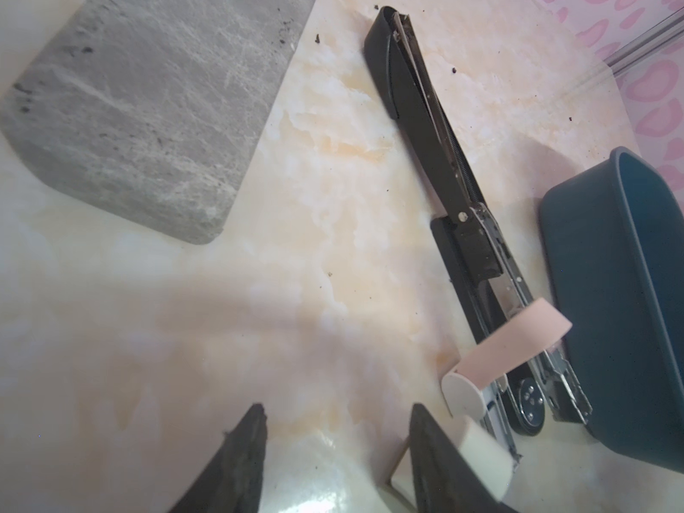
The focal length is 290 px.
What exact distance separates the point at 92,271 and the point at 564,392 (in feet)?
0.822

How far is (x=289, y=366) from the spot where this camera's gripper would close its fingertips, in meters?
0.044

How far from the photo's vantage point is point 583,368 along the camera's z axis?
240mm

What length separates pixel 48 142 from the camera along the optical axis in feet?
0.259

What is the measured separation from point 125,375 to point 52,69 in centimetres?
9.4

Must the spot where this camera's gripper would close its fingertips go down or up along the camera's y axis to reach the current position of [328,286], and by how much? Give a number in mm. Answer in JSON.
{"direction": "up", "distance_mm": 36}

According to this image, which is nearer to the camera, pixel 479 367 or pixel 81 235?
pixel 81 235

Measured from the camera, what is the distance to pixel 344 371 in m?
0.145

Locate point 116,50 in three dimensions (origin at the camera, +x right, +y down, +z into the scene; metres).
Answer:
(-0.075, -0.064, 0.093)

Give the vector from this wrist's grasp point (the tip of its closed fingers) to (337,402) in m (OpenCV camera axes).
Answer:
(0.001, 0.016, 0.045)

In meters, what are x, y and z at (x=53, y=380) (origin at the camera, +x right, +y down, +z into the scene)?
(-0.095, 0.038, 0.092)

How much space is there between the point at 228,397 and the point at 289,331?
0.117 feet

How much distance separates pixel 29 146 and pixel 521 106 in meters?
0.408

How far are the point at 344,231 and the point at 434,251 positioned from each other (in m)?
0.072

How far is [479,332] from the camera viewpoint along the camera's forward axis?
19.7 cm

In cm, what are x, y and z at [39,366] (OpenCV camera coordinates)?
(-9.9, 3.4, 9.1)

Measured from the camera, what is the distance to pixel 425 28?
0.265 metres

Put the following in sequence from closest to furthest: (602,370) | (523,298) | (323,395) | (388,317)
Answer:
(323,395), (388,317), (523,298), (602,370)

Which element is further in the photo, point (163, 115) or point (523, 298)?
point (523, 298)

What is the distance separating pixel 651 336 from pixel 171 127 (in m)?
0.305

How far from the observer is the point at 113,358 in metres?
0.101

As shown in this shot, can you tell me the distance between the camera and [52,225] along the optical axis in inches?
3.98

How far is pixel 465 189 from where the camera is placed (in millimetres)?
190

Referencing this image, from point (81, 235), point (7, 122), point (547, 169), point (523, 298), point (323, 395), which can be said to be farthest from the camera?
point (547, 169)

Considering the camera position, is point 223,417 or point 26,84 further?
point 223,417

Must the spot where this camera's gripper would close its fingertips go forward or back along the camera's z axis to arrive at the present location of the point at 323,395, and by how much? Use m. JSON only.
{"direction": "forward", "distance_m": 0.043}

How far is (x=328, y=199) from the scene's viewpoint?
6.51 inches
